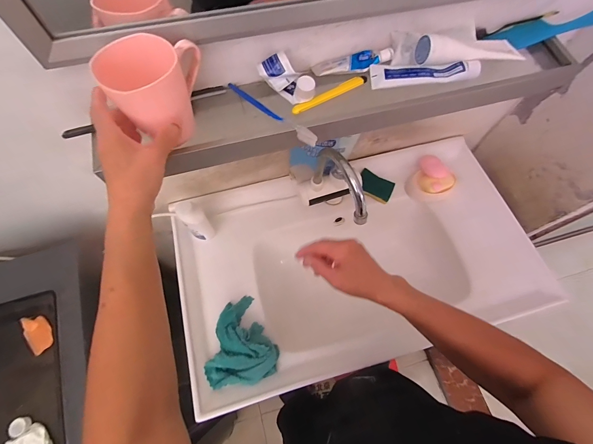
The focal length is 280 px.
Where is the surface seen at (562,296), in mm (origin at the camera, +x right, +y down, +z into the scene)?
(567, 158, 606)

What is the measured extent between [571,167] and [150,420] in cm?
87.4

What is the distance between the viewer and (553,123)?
0.636 meters

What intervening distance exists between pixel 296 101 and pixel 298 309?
0.508 metres

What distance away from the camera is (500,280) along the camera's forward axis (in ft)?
2.113

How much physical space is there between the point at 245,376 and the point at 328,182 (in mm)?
433

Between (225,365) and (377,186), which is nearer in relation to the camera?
(225,365)

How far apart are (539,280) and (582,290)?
3.498 ft

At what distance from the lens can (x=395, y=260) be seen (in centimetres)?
72.9

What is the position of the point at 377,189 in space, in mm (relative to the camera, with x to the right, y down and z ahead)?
(212, -86, 740)

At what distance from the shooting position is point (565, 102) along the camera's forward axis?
1.978ft

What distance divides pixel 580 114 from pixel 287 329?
0.791 m

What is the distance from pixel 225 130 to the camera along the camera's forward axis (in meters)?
0.469

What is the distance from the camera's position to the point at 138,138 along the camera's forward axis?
1.272 ft

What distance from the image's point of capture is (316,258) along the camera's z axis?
41.4 cm

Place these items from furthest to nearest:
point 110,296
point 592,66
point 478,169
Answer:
point 478,169
point 592,66
point 110,296

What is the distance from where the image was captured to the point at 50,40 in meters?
0.322

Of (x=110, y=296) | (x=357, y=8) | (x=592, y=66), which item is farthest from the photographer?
(x=592, y=66)

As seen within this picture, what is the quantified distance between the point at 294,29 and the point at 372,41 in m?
0.127

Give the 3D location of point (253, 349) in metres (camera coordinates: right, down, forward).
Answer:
(-0.083, 0.248, 0.552)

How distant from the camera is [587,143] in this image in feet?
1.927

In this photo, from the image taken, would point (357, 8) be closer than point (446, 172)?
Yes
